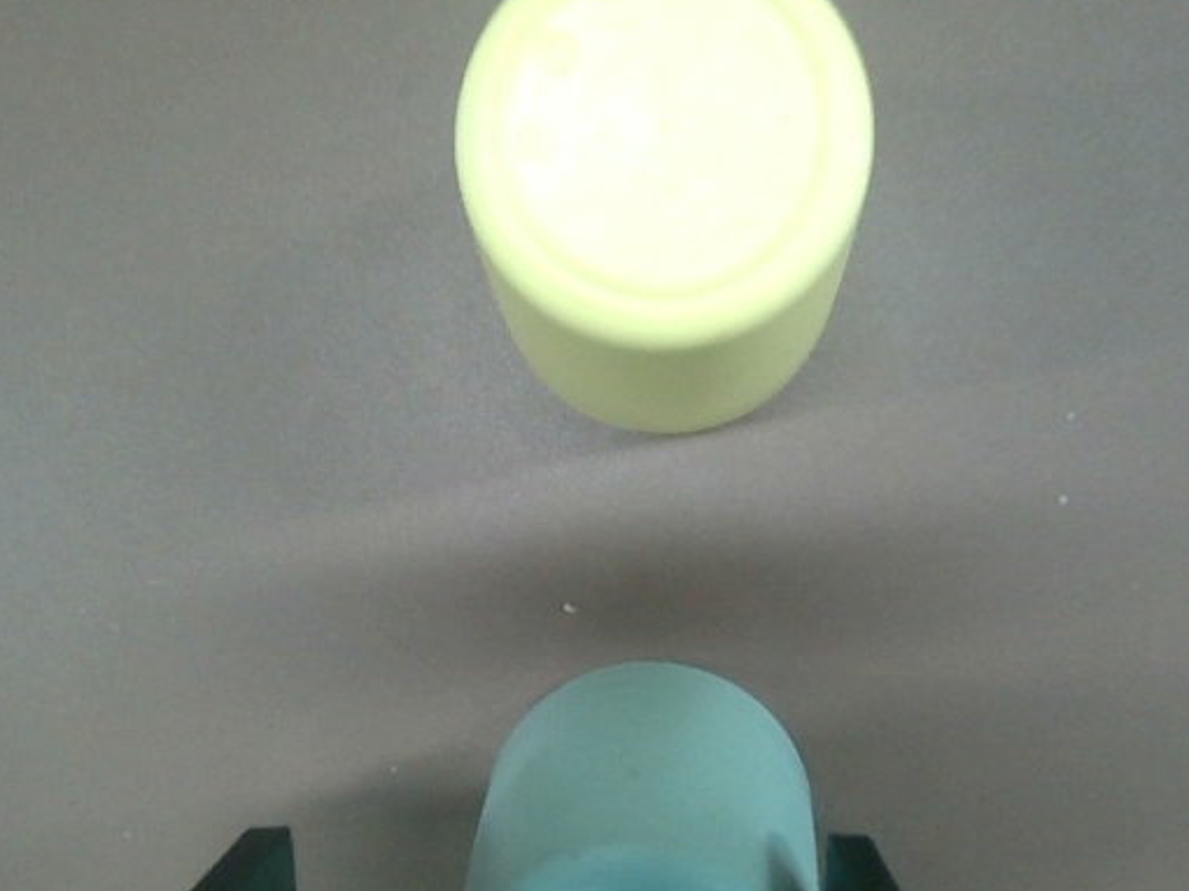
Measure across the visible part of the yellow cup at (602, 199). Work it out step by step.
Actual size ~ 5.3 cm
Endpoints: (462, 199), (863, 199)
Apparent size = 863 - 462 = 401 px
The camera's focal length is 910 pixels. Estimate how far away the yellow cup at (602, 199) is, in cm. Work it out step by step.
Depth = focal length * actual size / apparent size = 910 * 5.3 / 401 = 12.0 cm
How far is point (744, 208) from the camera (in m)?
0.117
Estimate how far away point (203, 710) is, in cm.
21.1
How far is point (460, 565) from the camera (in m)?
0.206
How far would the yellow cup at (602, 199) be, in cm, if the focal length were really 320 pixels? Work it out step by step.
Depth = focal length * actual size / apparent size = 320 * 5.3 / 401 = 4.2 cm
